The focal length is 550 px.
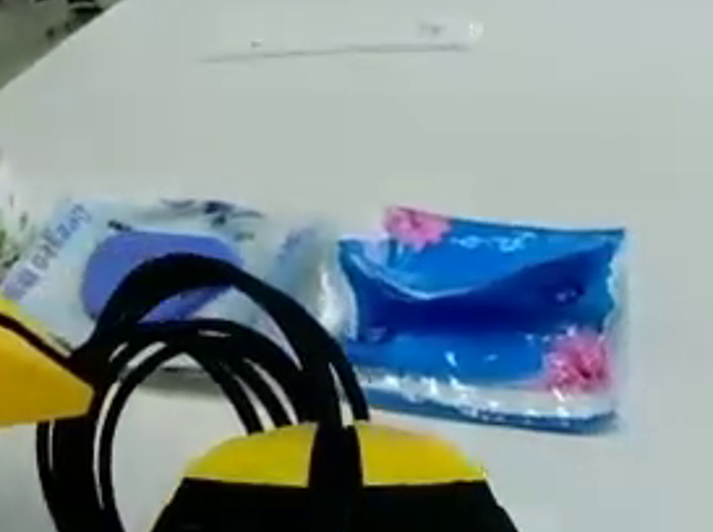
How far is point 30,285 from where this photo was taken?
1.040 ft

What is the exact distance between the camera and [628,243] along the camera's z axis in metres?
0.26

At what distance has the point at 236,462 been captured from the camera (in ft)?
0.31

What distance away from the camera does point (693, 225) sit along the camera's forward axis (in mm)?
253

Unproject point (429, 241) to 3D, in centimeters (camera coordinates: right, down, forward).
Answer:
(3.8, -1.2, 28.4)

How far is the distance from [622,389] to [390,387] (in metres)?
0.10

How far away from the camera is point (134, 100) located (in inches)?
20.85

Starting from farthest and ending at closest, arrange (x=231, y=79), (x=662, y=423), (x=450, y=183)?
(x=231, y=79) → (x=450, y=183) → (x=662, y=423)

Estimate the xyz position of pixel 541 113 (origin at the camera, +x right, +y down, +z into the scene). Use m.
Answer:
(0.127, -0.100, 0.350)

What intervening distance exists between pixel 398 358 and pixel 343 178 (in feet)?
0.49

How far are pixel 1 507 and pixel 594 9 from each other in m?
0.59

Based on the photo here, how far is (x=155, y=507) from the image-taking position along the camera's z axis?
216mm

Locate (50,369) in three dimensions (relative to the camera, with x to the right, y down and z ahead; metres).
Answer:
(-0.083, 0.031, 0.134)

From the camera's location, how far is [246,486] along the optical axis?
0.09m

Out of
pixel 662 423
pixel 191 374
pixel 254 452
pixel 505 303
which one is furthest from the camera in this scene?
pixel 191 374

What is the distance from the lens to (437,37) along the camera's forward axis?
0.47m

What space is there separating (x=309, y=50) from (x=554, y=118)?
26.7 centimetres

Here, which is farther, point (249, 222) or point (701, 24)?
point (701, 24)

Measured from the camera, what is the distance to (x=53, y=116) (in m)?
0.57

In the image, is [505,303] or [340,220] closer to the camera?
[505,303]

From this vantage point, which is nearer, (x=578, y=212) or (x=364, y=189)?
(x=578, y=212)

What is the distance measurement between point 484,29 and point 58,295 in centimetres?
41.2

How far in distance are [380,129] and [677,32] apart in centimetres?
28.0
